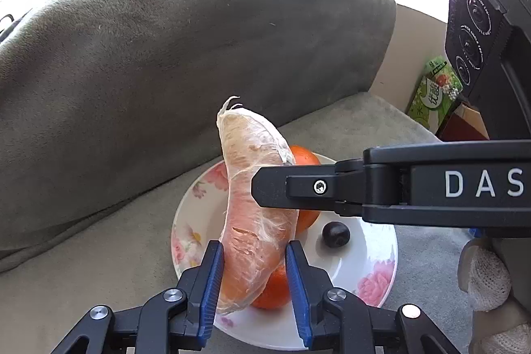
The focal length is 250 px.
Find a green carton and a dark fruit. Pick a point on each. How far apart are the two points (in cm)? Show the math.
Green carton: pixel (434, 92), depth ≈ 55.7 cm
Dark fruit: pixel (334, 234), depth ≈ 19.4 cm
Offset across the image ≈ 55.2 cm
Depth offset = 55.7 − 19.4 = 36.3 cm
Straight-line distance = √(offset across the image² + depth offset²) = √(55.2² + 36.3²) = 66.1 cm
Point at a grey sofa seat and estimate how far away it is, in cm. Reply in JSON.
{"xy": [56, 299], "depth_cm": 15.3}
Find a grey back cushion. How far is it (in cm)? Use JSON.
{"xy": [137, 95], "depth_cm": 16.3}
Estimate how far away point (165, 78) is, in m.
0.171
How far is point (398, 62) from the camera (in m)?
0.441
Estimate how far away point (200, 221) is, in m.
0.196
